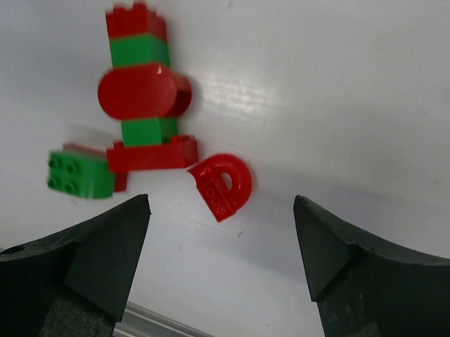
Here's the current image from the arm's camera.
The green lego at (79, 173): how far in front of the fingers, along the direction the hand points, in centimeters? 5.0 centimeters or so.
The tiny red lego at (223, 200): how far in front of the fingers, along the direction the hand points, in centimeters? 3.6 centimeters or so.
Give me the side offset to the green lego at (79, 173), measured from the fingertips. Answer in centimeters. Best guess: 11.2 centimeters left.
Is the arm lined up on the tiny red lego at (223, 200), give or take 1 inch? No
